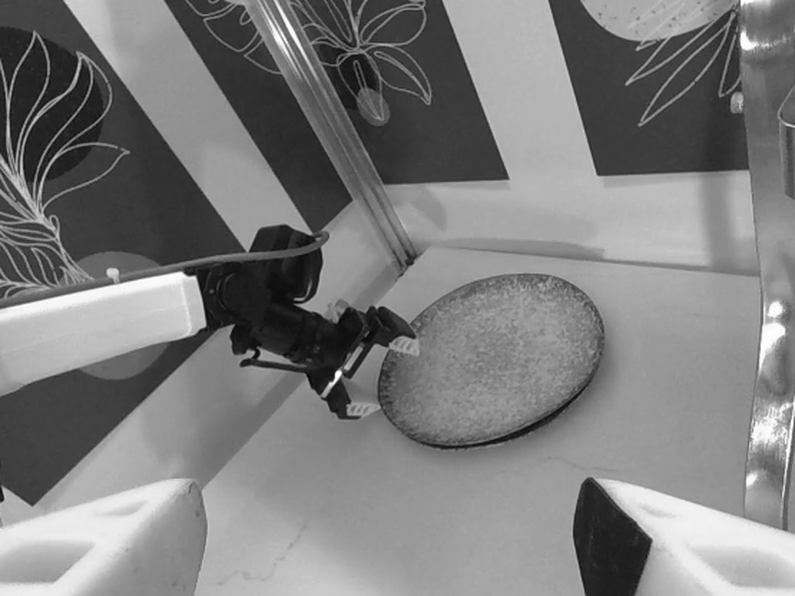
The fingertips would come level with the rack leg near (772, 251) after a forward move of 18 cm.
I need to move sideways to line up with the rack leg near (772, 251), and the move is 18 cm to the right.
